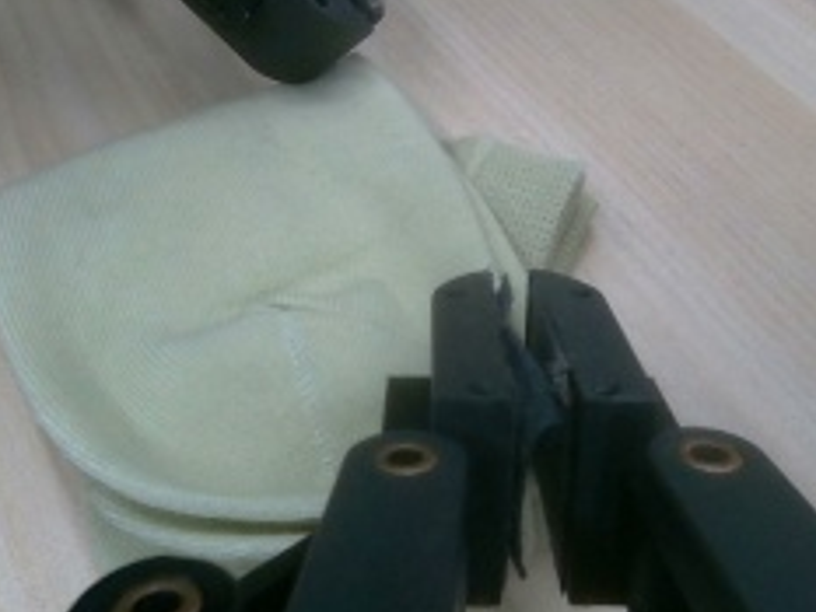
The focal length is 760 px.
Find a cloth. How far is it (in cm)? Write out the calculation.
Pixel: (215, 264)
Endpoints: (40, 418), (579, 173)
Size in the image = sqrt((579 - 40)^2 + (418 - 173)^2) = 592 px
True size: about 9.4 cm
Depth = focal length * true size / size in the image = 760 * 9.4 / 592 = 12.1 cm
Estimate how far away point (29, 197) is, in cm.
13.6
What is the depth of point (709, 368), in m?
0.129
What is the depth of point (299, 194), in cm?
14.1
